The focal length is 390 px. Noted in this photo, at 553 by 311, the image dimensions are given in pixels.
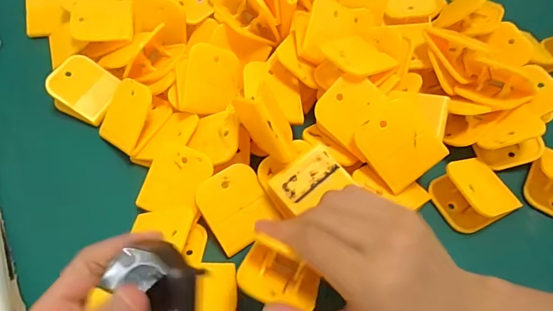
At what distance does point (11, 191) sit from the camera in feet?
1.04

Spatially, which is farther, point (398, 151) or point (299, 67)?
point (299, 67)

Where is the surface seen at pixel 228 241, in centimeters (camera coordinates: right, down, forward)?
(-3.4, 6.1, 27.8)

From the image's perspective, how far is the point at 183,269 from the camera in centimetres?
17.3

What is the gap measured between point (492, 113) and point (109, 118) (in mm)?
307

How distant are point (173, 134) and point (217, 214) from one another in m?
0.08

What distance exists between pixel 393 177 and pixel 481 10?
0.663 ft

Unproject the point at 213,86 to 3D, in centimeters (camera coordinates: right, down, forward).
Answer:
(-5.1, -5.6, 31.7)

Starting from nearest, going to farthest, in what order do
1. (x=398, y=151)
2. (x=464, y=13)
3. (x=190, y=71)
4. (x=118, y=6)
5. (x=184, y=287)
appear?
(x=184, y=287) → (x=398, y=151) → (x=190, y=71) → (x=464, y=13) → (x=118, y=6)

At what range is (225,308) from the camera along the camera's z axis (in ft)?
0.83

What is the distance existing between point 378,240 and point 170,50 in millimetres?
258

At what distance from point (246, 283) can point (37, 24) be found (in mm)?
348

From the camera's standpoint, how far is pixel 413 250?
0.19 m

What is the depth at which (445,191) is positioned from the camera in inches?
11.73

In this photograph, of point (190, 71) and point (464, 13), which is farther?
point (464, 13)

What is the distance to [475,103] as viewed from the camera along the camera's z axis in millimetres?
305

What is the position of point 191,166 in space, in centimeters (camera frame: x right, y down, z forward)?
(-6.2, 0.8, 28.7)

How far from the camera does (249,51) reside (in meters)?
0.34

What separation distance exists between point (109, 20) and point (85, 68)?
0.183ft

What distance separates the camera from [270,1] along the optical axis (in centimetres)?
33.3

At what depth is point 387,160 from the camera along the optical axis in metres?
0.27

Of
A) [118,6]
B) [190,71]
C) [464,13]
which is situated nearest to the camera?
[190,71]

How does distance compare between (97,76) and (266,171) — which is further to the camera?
(97,76)
